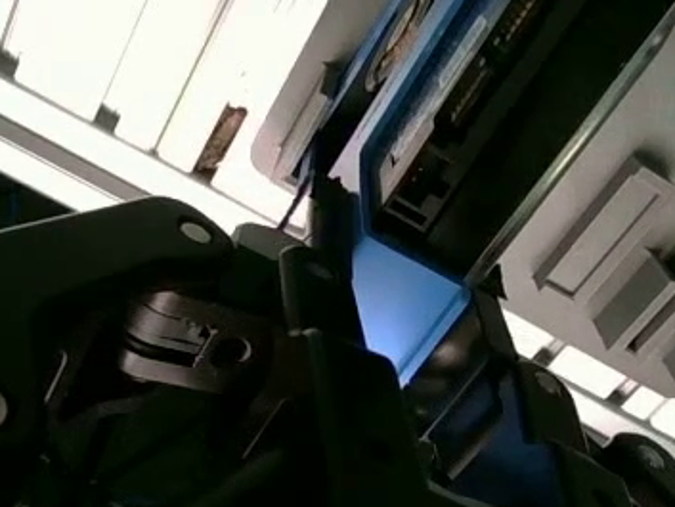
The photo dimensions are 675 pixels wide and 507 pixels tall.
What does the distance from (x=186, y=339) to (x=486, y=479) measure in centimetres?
4.8

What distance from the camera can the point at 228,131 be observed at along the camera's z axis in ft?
0.931

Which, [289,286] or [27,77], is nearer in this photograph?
[289,286]

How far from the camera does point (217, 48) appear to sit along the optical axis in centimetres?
27.0

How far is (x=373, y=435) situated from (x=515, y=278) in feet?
0.722

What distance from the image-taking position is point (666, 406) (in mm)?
327

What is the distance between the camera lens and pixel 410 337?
5.28 inches

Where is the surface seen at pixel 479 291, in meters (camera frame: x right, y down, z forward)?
(0.025, 0.007, 0.136)

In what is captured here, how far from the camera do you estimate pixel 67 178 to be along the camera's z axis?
29.2 cm

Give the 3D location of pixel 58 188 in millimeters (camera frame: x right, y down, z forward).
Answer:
(-109, -25, 294)

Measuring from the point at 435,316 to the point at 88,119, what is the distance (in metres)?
0.196

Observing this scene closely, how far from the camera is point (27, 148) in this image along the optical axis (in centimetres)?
28.8

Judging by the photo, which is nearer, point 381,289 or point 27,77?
point 381,289

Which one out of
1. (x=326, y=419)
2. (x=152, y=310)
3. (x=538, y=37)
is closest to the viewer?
(x=326, y=419)

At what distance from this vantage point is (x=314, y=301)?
10.7 cm

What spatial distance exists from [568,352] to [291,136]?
148mm

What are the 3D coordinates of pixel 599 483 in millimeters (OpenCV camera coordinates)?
(33, 29, 94)

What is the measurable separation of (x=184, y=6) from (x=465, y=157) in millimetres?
169

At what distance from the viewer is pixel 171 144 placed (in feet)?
0.937

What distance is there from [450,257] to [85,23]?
0.624ft

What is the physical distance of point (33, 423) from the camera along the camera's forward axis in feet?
0.223

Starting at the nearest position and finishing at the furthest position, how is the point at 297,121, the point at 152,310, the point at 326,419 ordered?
the point at 326,419, the point at 152,310, the point at 297,121

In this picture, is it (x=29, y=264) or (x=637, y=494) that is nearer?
(x=29, y=264)
